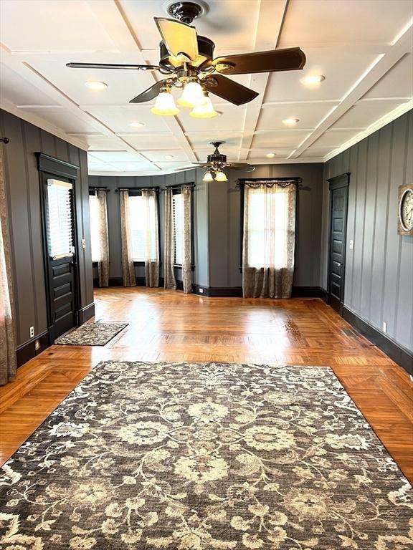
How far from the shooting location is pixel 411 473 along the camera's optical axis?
2.33 meters

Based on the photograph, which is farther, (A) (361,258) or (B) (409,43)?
(A) (361,258)

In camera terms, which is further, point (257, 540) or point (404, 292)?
point (404, 292)

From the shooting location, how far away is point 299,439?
2707mm

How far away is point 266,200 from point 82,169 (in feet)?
11.8

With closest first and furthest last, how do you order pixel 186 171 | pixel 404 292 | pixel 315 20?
1. pixel 315 20
2. pixel 404 292
3. pixel 186 171

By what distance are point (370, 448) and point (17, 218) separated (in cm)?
389

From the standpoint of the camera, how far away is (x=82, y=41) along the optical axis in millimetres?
2549

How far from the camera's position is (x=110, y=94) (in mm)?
3537

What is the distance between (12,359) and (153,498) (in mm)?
2273

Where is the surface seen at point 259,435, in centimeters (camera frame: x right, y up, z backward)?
(38, -116, -275)

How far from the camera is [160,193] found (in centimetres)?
911

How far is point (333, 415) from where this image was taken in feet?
9.98

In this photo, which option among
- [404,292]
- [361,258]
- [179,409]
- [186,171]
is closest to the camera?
[179,409]

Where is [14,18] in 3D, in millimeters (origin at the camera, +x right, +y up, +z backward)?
(-1132, 1512, -2262)

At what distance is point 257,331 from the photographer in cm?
543

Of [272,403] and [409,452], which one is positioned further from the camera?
[272,403]

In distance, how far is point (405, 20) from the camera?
228 cm

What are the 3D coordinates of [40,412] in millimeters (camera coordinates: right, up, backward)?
(-1350, -1122, -3117)

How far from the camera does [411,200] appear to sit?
3.90 metres

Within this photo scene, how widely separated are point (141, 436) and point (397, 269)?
321 cm

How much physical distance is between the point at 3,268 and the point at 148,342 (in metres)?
2.06

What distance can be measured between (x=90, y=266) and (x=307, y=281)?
14.1 ft
